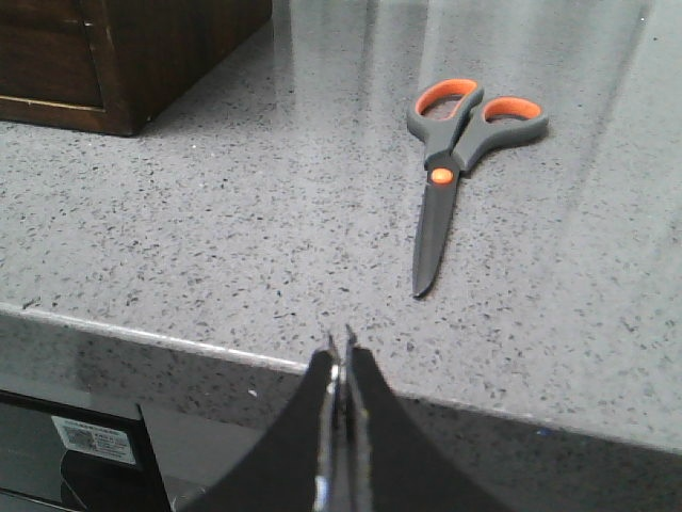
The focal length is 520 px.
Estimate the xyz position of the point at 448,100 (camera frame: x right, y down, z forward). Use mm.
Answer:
(67, -93, 338)

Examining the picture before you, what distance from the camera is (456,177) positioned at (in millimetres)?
259

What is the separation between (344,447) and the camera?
8.9cm

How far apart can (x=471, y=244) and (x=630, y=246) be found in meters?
0.070

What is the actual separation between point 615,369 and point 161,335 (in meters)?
0.153

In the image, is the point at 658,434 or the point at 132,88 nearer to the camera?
the point at 658,434

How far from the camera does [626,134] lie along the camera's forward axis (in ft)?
1.046

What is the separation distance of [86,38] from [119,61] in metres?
0.017

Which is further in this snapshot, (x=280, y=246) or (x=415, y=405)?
(x=280, y=246)

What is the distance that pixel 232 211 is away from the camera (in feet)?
0.779

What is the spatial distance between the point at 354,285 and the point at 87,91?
0.184 meters

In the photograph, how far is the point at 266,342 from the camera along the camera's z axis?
177mm

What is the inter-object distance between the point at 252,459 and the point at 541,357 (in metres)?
0.136

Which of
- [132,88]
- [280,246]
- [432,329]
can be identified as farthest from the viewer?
[132,88]

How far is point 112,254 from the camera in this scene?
0.691ft

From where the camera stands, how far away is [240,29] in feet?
1.354

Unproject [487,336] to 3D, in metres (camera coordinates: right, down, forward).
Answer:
(0.050, 0.032, 0.184)

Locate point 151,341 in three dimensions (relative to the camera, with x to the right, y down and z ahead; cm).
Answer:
(-6.6, 3.3, 17.8)

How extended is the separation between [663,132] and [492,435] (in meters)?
0.252

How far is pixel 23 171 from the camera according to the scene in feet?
0.839

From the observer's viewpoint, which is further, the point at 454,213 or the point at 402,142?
the point at 402,142

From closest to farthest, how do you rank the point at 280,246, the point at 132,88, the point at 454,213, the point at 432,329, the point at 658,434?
the point at 658,434 < the point at 432,329 < the point at 280,246 < the point at 454,213 < the point at 132,88

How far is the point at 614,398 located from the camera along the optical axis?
0.165 meters
